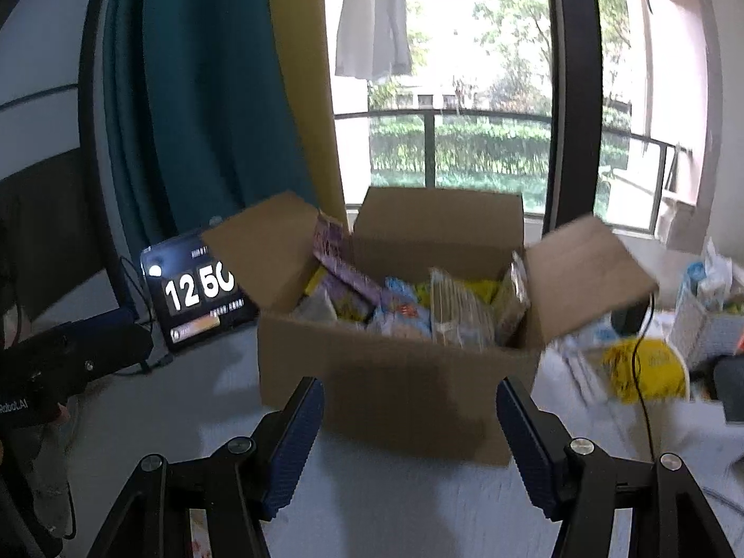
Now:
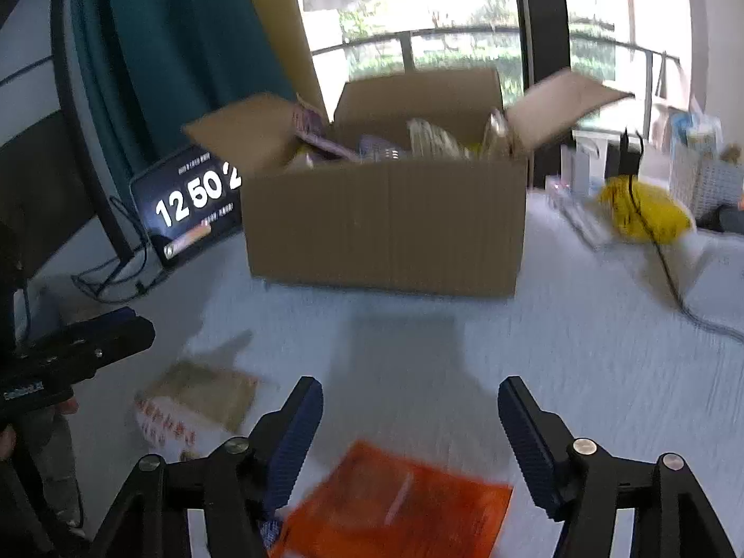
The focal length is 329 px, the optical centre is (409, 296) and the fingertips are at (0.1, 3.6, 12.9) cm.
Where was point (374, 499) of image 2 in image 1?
out of view
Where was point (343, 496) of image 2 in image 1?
out of view
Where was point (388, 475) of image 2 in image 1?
out of view
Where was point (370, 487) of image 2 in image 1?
out of view
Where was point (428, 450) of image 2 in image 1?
out of view
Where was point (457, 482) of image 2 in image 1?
out of view
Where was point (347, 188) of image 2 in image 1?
[368, 356]
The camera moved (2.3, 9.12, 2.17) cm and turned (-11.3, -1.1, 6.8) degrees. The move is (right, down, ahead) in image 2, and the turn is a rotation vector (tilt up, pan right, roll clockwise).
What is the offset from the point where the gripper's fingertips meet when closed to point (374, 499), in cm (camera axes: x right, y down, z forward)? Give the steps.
In image 1: out of view, so can't triangulate
Estimated depth ~ 14.9 cm
Right of the camera ~ -1.8 cm
Down from the camera ~ 10.8 cm
From the fingertips = (right, down, depth) - fingertips = (-1.8, 10.8, 14.9) - (0.1, 3.6, 12.9) = (-1.9, 7.2, 2.0) cm
If I closed now, would that point be between the fingertips? no
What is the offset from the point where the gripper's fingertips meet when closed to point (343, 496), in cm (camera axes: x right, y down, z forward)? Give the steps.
In image 1: out of view, so can't triangulate
Estimated depth ~ 14.9 cm
Right of the camera ~ -3.5 cm
Down from the camera ~ 10.7 cm
From the fingertips = (right, down, depth) - fingertips = (-3.5, 10.7, 14.9) - (0.1, 3.6, 12.9) = (-3.6, 7.1, 2.0) cm
If I closed now, would that point be between the fingertips? no
